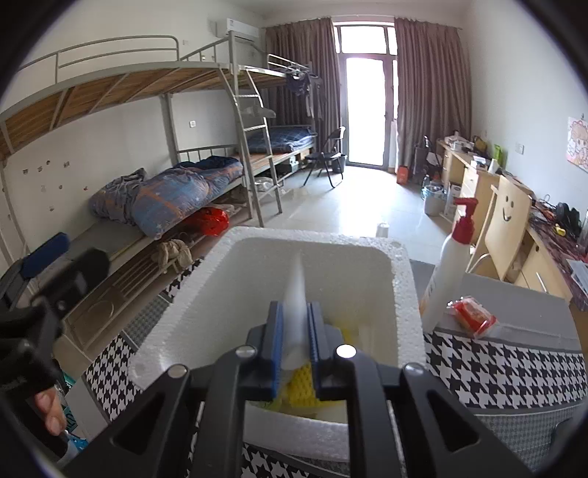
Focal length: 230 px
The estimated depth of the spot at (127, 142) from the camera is 155cm.
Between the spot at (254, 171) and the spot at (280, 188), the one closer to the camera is the spot at (254, 171).
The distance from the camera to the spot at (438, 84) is 209cm.
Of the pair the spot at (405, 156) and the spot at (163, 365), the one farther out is the spot at (405, 156).
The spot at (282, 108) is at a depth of 331cm.
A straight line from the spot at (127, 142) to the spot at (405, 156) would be 361cm long.
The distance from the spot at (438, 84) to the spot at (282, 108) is 262cm.
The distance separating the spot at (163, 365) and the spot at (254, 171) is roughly 219cm.
